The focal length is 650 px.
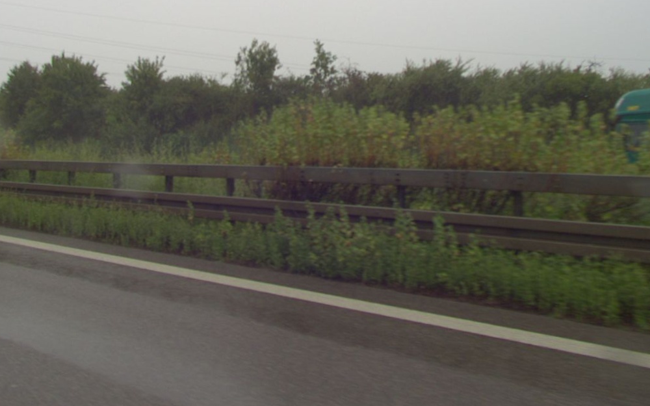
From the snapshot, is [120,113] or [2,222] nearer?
[2,222]

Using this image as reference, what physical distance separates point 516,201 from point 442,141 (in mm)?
1150

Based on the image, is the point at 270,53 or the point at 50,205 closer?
the point at 50,205

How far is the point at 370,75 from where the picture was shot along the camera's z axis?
40.5m

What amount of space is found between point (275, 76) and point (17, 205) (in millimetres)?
34490

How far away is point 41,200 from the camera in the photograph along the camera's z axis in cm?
1087

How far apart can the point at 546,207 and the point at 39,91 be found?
6337 cm

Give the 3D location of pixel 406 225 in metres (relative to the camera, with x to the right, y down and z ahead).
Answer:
(0.81, 0.21, 6.81)

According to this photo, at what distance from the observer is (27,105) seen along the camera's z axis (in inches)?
2384

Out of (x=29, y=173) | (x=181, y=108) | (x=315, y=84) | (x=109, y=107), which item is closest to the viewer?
(x=29, y=173)

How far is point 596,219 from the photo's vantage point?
20.0 ft

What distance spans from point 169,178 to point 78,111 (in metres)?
48.3

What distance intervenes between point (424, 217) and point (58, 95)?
53.4 meters

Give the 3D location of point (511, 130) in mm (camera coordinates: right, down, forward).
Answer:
(1855, -725, 6743)

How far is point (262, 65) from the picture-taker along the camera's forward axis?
42504mm

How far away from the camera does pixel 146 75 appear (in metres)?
47.2

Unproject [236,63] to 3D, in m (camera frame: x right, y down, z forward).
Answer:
(-6.11, -9.38, 44.05)

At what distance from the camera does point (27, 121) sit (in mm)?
60197

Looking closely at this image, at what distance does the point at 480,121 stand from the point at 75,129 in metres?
53.7

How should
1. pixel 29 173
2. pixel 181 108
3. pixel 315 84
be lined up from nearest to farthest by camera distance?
pixel 29 173 < pixel 315 84 < pixel 181 108

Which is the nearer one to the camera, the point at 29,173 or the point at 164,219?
the point at 164,219

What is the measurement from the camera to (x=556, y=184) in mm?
6420

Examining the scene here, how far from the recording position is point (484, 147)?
7.14 meters
